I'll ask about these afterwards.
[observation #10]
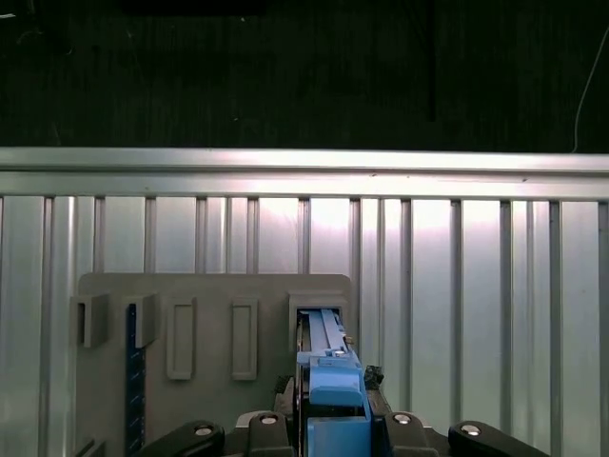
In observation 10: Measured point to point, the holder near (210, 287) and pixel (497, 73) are 1177 mm apart.
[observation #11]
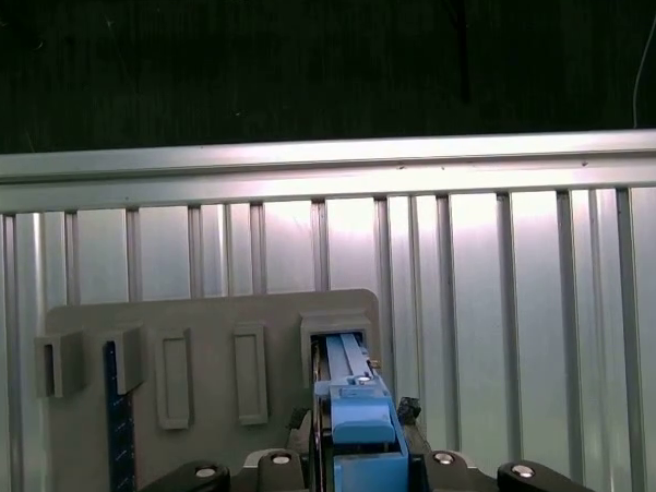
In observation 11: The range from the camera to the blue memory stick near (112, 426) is 241 mm.
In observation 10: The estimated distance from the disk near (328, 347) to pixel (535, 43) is 1337 mm.
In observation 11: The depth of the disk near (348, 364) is 175 mm.
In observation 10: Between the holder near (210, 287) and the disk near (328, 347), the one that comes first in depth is the disk.
